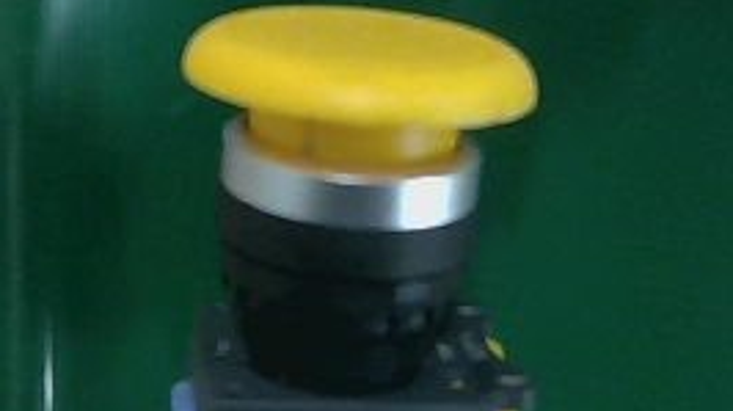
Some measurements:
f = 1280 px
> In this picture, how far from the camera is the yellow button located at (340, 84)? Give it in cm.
13.9
